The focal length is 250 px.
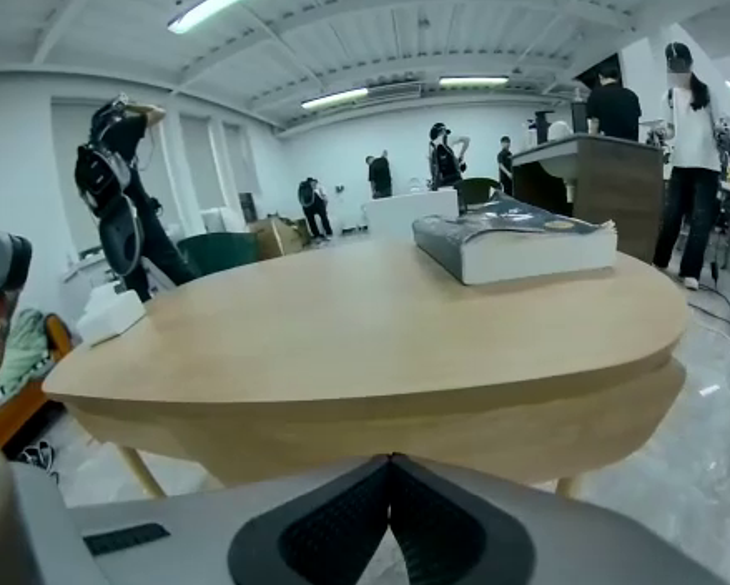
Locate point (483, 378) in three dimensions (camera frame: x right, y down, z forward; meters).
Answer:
(0.052, 0.037, 0.099)

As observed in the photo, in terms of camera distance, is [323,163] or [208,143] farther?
[323,163]

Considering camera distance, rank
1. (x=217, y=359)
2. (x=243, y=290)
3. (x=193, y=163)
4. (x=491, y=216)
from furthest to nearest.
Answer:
(x=193, y=163), (x=243, y=290), (x=491, y=216), (x=217, y=359)

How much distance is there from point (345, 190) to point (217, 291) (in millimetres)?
5221

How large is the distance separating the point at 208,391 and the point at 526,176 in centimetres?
181.4

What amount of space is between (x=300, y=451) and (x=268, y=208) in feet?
16.983

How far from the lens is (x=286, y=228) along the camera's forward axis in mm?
4072

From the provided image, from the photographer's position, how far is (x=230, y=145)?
3.753 metres

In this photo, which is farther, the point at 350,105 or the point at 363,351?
the point at 350,105

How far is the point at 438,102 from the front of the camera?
4169mm

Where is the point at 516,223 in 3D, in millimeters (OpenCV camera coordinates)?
(149, -73, 222)

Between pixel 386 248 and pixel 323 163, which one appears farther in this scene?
pixel 323 163

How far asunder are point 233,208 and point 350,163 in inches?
97.65

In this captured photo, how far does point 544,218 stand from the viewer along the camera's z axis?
0.257 metres

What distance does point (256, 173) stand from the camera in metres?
4.342

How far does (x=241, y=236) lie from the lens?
292.5 centimetres

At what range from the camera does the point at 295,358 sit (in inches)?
5.84

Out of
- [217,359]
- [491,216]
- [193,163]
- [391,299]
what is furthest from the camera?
[193,163]

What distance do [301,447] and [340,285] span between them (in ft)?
0.589

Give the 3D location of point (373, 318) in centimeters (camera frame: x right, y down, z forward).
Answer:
(0.6, 1.9, 17.9)

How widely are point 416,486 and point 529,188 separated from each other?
1.801 m

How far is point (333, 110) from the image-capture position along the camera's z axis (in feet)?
15.010

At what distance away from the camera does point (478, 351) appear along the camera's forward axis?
0.386 ft
